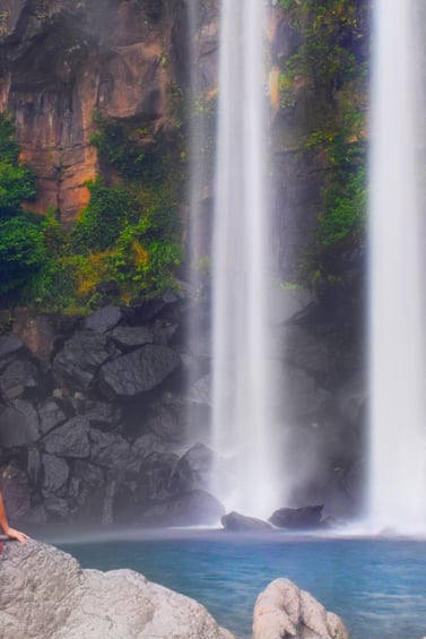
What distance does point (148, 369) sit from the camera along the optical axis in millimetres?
22670

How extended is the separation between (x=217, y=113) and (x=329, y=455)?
9.43 metres

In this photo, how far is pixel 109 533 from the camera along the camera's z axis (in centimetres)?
1894

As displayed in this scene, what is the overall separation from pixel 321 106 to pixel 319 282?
466 centimetres

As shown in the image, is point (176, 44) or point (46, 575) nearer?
point (46, 575)

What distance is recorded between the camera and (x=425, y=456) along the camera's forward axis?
20464 millimetres

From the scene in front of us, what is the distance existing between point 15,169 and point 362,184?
905 centimetres

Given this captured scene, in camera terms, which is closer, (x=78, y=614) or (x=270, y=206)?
(x=78, y=614)

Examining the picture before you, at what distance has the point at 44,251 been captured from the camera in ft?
85.3

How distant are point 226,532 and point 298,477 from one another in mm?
3646

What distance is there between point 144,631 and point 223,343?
17761mm

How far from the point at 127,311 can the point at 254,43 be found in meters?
7.78

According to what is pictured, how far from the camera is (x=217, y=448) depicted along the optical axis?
23.3 metres

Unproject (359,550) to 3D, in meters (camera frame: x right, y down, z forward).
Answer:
(2.30, 3.57, 16.40)

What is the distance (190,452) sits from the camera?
2179cm

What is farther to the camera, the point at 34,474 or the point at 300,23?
the point at 300,23

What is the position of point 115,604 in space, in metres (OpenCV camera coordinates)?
(-0.65, 1.87, 6.99)

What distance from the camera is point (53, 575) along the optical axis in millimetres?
6977

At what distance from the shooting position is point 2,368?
23142 mm

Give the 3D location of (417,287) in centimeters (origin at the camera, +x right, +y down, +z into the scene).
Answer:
(446, -70, 2204)

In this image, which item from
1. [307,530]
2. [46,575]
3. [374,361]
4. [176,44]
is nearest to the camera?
[46,575]

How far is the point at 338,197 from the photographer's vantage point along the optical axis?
2424 cm

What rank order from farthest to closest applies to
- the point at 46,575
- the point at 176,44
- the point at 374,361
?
the point at 176,44 > the point at 374,361 > the point at 46,575
